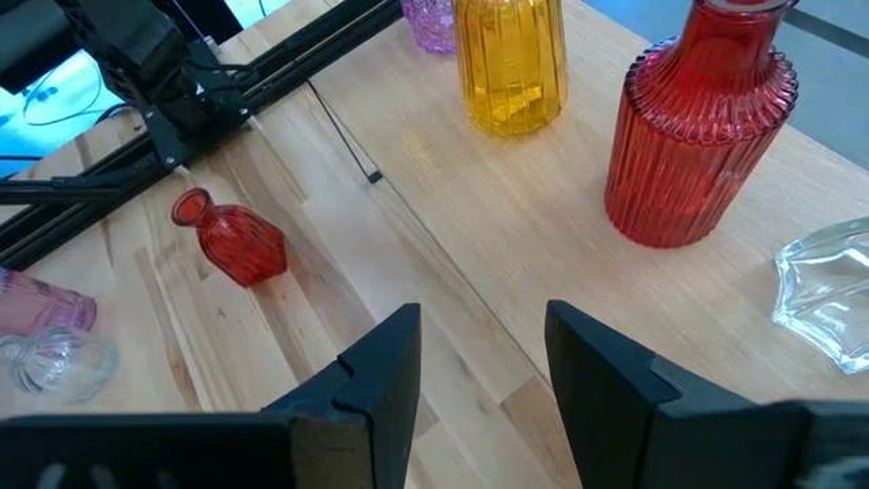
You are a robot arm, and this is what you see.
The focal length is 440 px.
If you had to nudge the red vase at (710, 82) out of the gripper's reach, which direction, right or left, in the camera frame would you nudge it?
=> Right
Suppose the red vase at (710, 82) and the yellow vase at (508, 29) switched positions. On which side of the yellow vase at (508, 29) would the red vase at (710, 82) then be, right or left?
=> Left
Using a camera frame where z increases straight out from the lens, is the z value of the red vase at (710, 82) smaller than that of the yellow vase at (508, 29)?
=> Yes
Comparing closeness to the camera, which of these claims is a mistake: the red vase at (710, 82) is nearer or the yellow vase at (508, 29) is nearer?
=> The yellow vase is nearer
